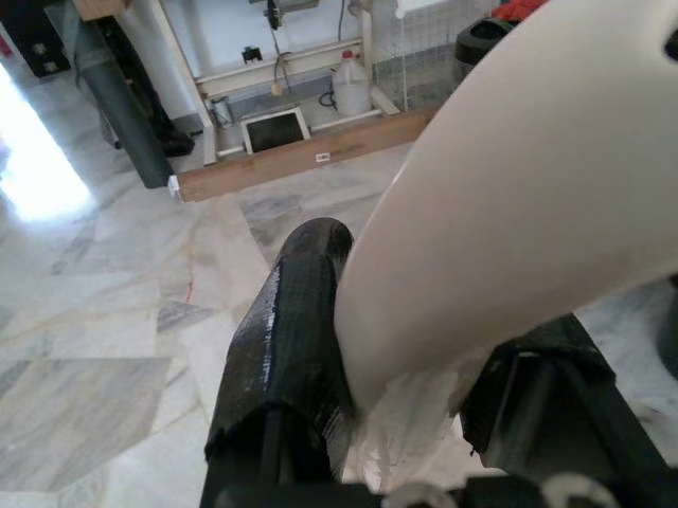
(1) Work out how much farther pixel (158,359) lies from the camera than pixel (167,468) does.
Solution: 185 mm
(2) Need depth of pixel (659,151) from the camera.
Solution: 56 mm
(3) Measure the straight-line distance from pixel (659,151) to pixel (513,153).
Solution: 18 mm
(4) Pixel (502,487) or pixel (253,245), farther from camera?
Solution: pixel (253,245)
(5) pixel (513,153) vs pixel (632,382), which is further away
Solution: pixel (632,382)
